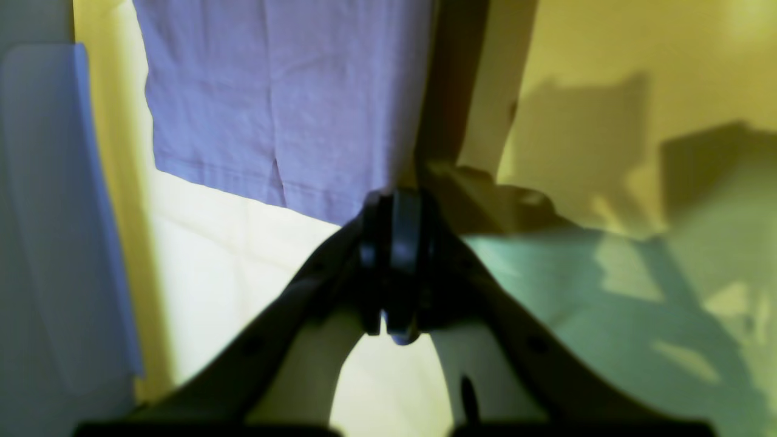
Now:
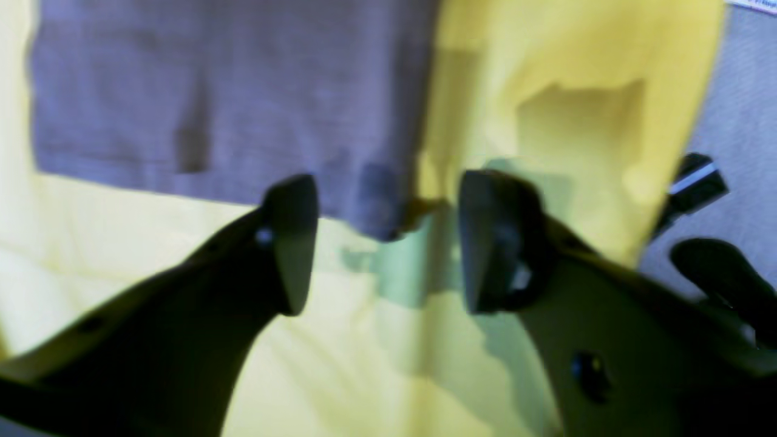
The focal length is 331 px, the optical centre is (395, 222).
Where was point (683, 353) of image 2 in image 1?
on the gripper
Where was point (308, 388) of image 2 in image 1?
[438, 400]
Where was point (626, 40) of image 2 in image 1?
out of view
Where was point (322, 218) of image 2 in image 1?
hidden
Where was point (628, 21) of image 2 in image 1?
out of view
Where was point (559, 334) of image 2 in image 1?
on the gripper
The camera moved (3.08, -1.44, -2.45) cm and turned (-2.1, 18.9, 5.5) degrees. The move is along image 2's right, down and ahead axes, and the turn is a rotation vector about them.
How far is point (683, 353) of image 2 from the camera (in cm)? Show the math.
Same point in image 1: it moves with the camera, so can't triangulate
Depth ~ 4.8 cm
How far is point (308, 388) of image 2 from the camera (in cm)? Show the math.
Same point in image 1: (438, 400)
Lens distortion: small
Corrected for the turn = (438, 400) rotated by (2.1, -18.9, -5.5) degrees = (344, 386)
Disparity in x = 344 - 308 = 36 px
Pixels from centre = 344 - 395 = -51 px
Depth = (focal length * move right - pixels from centre * move ahead) / disparity = (331 * 3.08 - (-51) * (-2.45)) / 36 = (1019.48 - 124.95) / 36 = 894.53 / 36 = 24.8 cm
